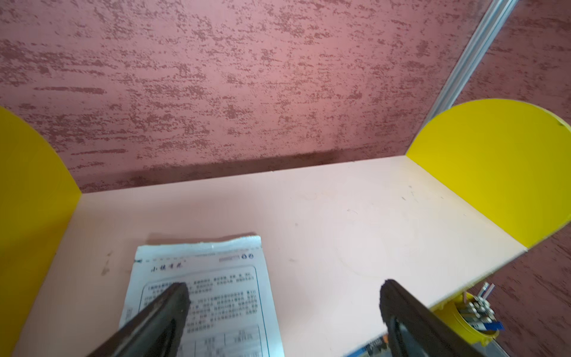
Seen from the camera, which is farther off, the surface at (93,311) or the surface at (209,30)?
surface at (209,30)

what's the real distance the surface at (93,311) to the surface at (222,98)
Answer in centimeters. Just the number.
28.5

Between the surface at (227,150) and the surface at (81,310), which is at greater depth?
surface at (227,150)

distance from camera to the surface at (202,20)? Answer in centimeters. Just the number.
25.9

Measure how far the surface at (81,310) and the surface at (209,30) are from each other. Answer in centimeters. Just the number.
30.1

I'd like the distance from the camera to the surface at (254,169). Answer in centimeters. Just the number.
45.4

